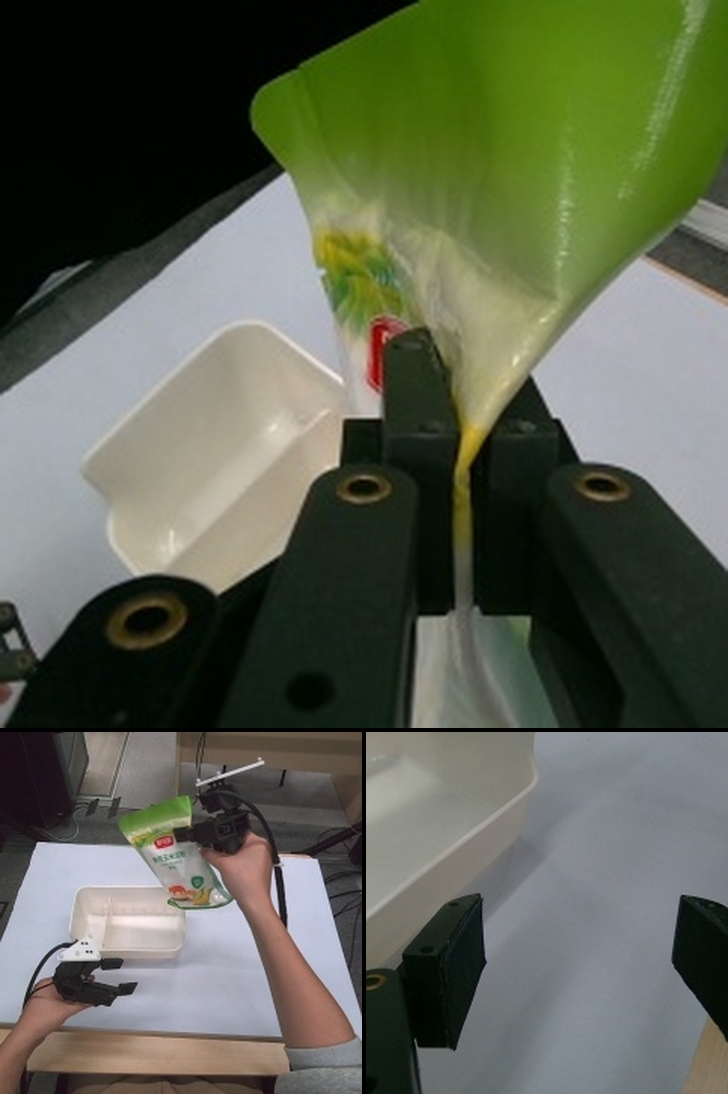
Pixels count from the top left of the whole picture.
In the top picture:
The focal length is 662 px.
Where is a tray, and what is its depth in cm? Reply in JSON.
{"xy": [201, 455], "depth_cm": 39.1}
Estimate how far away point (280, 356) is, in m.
0.38
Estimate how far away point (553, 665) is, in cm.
7.3
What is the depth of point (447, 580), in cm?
8.4
